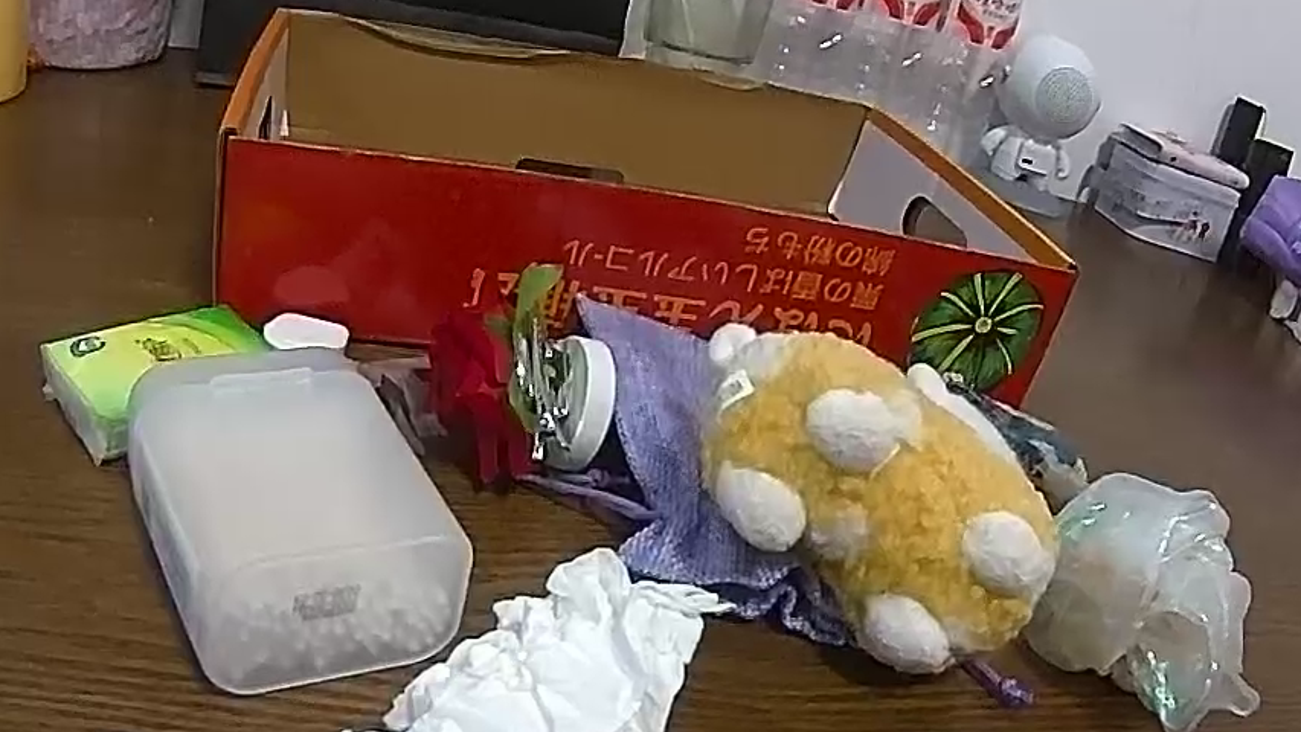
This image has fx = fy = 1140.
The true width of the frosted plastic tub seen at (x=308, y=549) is 6.8 cm.
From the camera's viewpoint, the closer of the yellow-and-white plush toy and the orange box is the yellow-and-white plush toy.
